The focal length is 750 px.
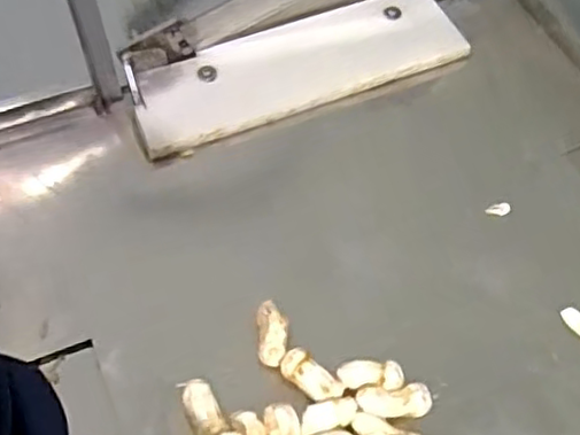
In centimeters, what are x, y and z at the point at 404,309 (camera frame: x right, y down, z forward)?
(8.9, 6.9, 58.0)

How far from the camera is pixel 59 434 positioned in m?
0.313

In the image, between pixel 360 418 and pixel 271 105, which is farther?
pixel 271 105

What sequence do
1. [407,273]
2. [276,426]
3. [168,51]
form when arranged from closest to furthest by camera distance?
[276,426], [407,273], [168,51]

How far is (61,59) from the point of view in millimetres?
900

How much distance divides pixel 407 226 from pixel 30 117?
13.29 inches

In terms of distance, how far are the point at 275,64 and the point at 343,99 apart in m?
0.071

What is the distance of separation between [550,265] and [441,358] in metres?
0.116

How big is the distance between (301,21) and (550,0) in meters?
0.260

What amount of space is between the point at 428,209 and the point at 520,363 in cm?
14.3

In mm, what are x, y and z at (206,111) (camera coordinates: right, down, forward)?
(-73, -94, 655)

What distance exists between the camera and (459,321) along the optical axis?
565 mm

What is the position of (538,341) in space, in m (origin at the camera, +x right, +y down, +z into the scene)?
(0.181, 0.089, 0.550)

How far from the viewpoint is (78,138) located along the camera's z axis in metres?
0.680

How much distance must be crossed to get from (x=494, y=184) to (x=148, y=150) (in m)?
0.294

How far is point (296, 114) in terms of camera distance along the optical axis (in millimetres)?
667

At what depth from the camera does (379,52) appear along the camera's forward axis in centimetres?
68.7

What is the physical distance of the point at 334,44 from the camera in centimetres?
69.3

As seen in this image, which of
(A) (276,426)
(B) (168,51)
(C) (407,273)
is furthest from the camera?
(B) (168,51)

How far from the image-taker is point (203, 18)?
653 millimetres

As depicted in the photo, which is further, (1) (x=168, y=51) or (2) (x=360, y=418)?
(1) (x=168, y=51)

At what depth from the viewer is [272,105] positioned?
654 mm
